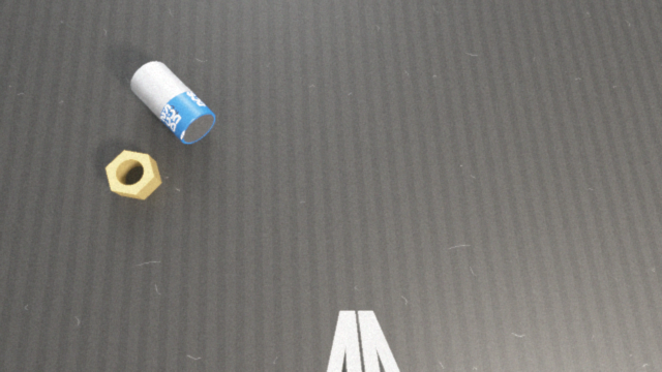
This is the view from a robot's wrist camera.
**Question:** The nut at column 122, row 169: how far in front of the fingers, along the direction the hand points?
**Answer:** Approximately 20.2 cm.

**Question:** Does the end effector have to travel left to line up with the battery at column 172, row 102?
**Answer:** Yes.

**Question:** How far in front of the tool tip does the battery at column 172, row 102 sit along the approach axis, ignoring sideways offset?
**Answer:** Approximately 21.3 cm.

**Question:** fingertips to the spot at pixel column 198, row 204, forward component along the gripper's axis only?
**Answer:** Approximately 19.6 cm.

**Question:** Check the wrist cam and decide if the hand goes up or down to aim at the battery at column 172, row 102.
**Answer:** Up.

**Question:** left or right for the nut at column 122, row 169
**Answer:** Left.

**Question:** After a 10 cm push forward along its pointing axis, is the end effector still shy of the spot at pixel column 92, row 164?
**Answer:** Yes.

